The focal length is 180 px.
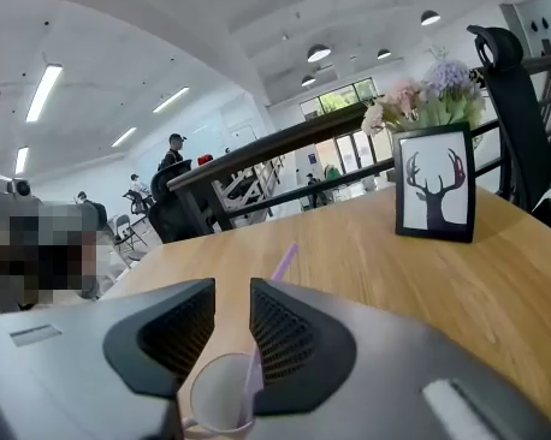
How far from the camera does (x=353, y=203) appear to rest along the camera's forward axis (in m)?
0.544

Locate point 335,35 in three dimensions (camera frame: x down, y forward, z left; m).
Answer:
(-5.665, 4.061, -2.258)

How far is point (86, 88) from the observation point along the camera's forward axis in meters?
1.877

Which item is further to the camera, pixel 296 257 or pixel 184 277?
pixel 184 277

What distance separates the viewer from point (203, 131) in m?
4.863

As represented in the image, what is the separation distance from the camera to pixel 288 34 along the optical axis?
11.419ft

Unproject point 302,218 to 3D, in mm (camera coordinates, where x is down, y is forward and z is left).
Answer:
(-5, 582, -85)

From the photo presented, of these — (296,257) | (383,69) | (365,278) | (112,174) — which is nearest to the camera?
(365,278)

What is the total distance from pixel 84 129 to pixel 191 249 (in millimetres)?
6499

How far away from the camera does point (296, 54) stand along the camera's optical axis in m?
4.608

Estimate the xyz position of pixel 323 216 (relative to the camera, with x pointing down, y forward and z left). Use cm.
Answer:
(-0.7, 54.5, -14.1)

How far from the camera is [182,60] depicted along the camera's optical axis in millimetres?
3094

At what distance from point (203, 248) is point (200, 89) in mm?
5732

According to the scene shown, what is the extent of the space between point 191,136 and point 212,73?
2.044 m

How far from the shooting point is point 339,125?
0.564 metres

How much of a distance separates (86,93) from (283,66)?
6.063 metres

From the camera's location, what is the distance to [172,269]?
55.7cm

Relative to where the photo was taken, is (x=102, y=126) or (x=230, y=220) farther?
(x=102, y=126)

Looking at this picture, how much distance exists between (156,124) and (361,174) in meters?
6.515

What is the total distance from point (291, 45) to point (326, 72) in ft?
5.783

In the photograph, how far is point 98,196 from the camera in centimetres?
414.0

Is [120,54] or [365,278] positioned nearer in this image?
[365,278]

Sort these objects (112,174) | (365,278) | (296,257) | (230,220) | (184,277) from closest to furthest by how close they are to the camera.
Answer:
(365,278) → (296,257) → (184,277) → (230,220) → (112,174)
